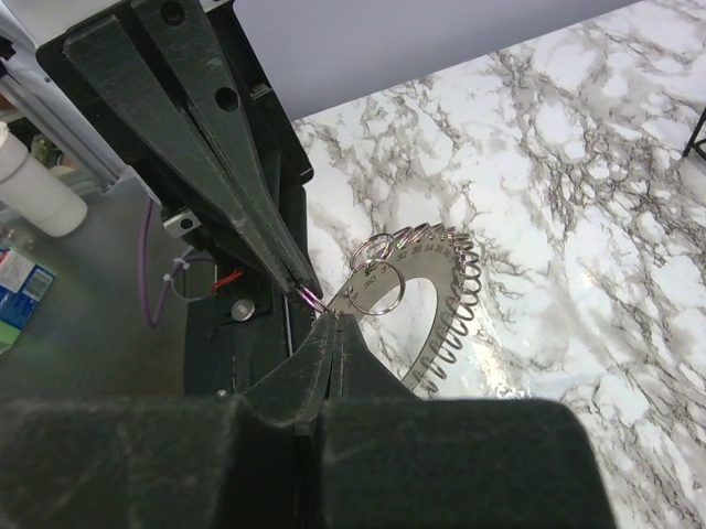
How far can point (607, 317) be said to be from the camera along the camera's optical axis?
406 mm

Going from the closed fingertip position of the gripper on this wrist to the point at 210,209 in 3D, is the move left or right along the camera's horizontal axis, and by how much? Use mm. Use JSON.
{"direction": "left", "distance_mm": 56}

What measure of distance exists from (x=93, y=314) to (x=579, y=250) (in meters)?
0.613

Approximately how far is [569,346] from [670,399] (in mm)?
85

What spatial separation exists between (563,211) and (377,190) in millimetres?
227

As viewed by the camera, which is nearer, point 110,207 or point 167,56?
point 167,56

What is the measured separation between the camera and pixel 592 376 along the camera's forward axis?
382 millimetres

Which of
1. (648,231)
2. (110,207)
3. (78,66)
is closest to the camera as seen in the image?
(78,66)

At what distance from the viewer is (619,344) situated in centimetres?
39.1

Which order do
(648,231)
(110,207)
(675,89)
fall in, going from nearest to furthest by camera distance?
(648,231) → (675,89) → (110,207)

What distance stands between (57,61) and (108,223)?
0.608 meters

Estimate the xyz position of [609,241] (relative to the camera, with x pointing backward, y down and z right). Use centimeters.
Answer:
(-44.8, -2.6, 26.4)

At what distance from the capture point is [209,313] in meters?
0.532

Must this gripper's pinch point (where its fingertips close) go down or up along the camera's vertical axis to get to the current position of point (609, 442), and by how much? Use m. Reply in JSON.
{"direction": "down", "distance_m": 0.124}

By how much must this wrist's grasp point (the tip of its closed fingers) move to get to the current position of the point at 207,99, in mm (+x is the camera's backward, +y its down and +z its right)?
(-10, -81, -48)

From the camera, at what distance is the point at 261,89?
7.60 inches

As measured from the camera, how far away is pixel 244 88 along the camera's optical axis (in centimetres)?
18.1

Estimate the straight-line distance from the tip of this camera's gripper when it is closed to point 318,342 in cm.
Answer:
3.5

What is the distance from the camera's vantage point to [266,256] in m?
0.159

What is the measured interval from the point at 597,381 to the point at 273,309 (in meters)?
0.342

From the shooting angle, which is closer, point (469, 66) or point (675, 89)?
point (675, 89)

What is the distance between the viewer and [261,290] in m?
0.525

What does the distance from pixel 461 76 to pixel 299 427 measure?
2.310 ft

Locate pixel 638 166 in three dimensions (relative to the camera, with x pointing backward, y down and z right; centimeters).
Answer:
(-48.8, -11.4, 32.2)

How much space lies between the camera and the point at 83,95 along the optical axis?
160 millimetres

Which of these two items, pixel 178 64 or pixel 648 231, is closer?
pixel 178 64

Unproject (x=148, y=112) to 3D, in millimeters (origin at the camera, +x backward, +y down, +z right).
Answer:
(-155, -56, -75)
